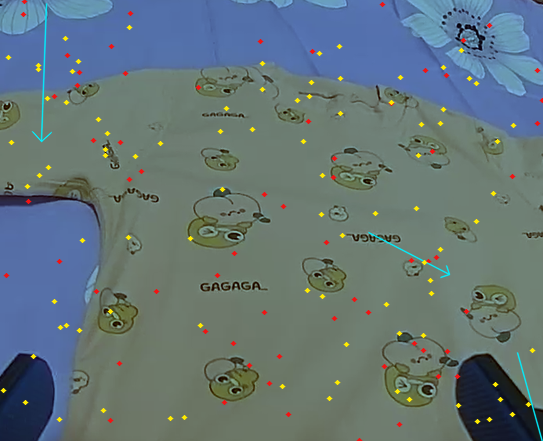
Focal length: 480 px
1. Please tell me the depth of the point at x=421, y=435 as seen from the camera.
~20.9 centimetres
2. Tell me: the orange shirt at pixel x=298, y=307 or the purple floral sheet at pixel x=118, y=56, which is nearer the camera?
the orange shirt
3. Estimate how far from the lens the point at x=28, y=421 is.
~9.2 centimetres
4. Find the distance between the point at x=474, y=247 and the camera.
~31.2 centimetres
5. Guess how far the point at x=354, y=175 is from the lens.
~33.4 centimetres
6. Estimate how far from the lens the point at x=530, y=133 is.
~45.1 centimetres
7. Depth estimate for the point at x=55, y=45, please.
~39.2 centimetres
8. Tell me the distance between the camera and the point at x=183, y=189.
~29.4 centimetres
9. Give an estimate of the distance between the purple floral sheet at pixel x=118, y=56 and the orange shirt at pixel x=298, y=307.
~28.5 centimetres
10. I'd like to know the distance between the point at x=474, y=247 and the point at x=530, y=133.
~22.2 centimetres
